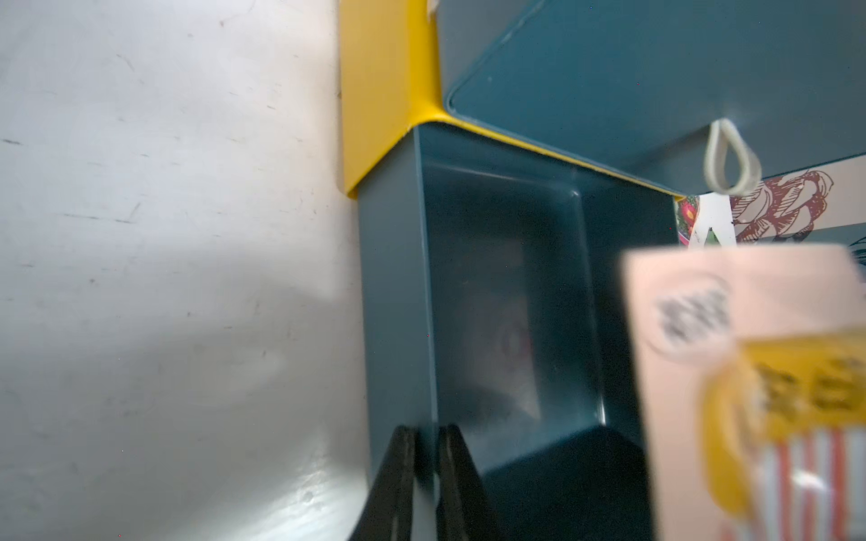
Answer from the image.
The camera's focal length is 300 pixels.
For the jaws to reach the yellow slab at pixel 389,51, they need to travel one centimetre left, ten centimetres up and four centimetres forward.
